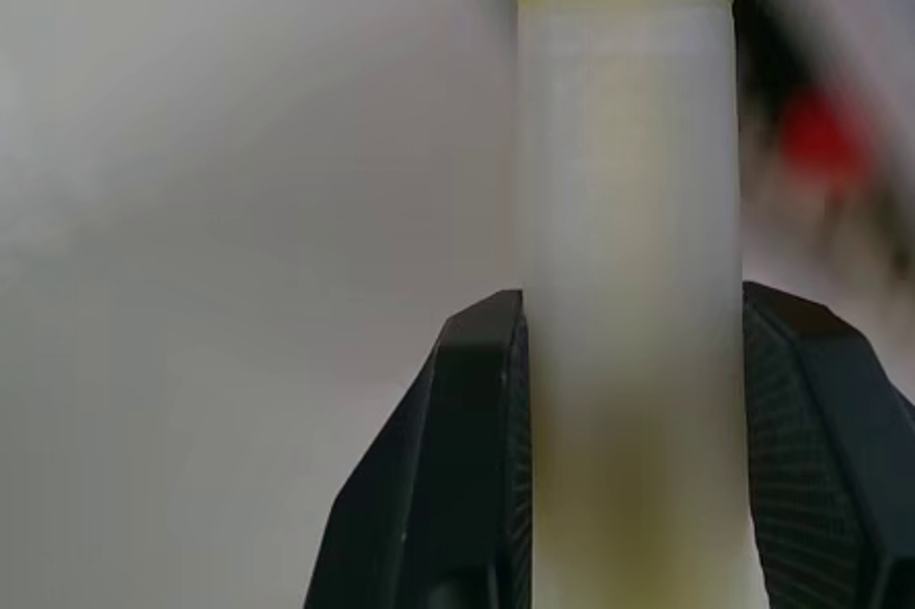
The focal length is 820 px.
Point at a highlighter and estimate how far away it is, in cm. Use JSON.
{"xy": [621, 268], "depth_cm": 8.7}
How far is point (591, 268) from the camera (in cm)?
8.7
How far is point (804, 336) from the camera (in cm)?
7.5
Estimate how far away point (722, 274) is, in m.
0.09
